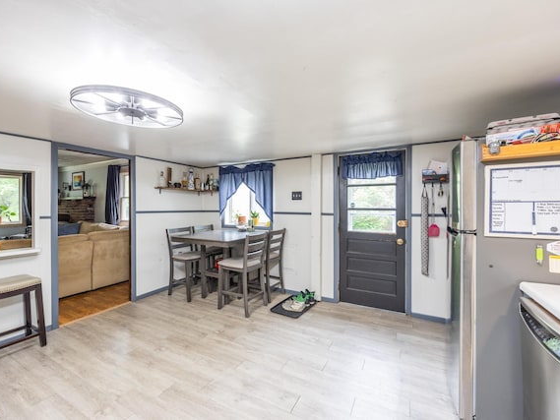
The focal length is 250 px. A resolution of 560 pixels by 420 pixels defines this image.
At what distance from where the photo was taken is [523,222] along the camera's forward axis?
51.7 inches

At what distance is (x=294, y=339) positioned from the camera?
8.28 feet

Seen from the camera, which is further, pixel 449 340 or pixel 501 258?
pixel 449 340

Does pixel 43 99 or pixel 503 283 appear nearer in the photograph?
pixel 503 283

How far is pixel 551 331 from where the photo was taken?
983 millimetres

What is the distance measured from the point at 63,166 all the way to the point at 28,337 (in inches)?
208

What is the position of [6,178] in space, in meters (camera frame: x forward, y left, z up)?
(2.50, 2.61, 0.30)

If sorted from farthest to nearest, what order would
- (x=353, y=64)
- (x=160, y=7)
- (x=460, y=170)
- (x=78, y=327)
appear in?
1. (x=78, y=327)
2. (x=460, y=170)
3. (x=353, y=64)
4. (x=160, y=7)

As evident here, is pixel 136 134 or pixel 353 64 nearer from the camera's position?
pixel 353 64

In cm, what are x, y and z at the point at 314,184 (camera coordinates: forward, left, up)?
(353, -49, 36)

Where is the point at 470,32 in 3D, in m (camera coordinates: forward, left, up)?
(1.01, -0.77, 0.72)

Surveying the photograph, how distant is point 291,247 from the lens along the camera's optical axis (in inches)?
151

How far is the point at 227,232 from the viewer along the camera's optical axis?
4.04m

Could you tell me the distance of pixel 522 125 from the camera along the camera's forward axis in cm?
139

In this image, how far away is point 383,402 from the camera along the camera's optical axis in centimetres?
170

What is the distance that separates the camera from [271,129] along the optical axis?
2.37 m

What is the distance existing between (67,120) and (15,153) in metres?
0.93

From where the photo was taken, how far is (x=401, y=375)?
6.46 feet

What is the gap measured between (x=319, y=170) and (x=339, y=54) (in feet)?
7.68

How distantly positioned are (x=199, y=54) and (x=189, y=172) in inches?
135

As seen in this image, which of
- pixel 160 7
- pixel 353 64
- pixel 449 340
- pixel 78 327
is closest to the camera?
pixel 160 7

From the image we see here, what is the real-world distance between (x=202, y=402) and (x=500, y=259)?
2058 mm

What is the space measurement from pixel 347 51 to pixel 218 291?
294 cm
